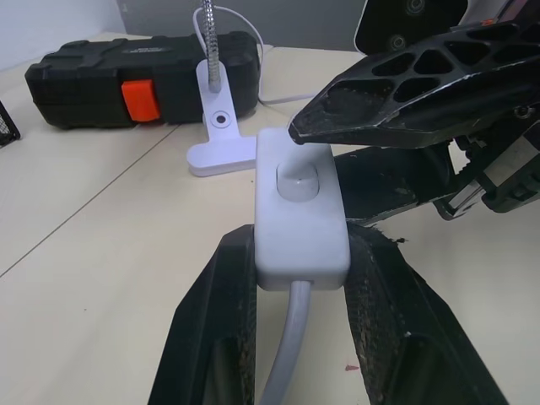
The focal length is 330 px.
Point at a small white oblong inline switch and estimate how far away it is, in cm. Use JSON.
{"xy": [297, 179], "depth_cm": 8.9}
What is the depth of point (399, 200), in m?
0.122
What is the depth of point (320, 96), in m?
0.088
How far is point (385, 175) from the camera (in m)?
0.127
